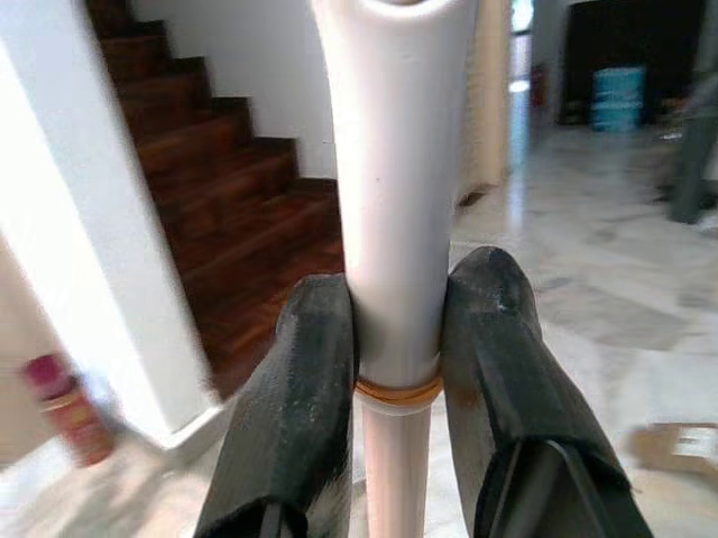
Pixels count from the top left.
**Question:** In three-dimensional space, how far apart are pixel (82, 62) and pixel (70, 508) in cm? No need to be exact. Reply in plain English.
**Answer:** Just about 96cm.

**Question:** Is it pixel (82, 62) or pixel (70, 508) that's farther from the camera? Reply in plain English.
**Answer:** Pixel (70, 508) sits farther back.

**Question:** So how far is pixel (336, 369) from pixel (402, 260) in cm? No need to be exact. Reply in plain English.
**Answer:** ~2cm

**Question:** Please report the distance between the lens and pixel (108, 139). I need it in cm. No need to be exact. Reply in plain English.
**Answer:** Looks like 84cm.

**Question:** Looking at this photo, what's the depth of pixel (336, 369) in cm? No need to be exact. Reply in plain English.
**Answer:** Maybe 7cm.

**Question:** Let me know the depth of pixel (402, 260). I need it in cm. No need to be exact. Reply in plain English.
**Answer:** I'd say 8cm.

**Question:** For this image, determine the depth of pixel (248, 395). I need it in cm. No need to be exact. Reply in plain English.
**Answer:** Pixel (248, 395) sits about 7cm away.

**Question:** Pixel (411, 306) — depth in cm? No need to be exact. Reply in plain English.
**Answer:** 8cm from the camera.

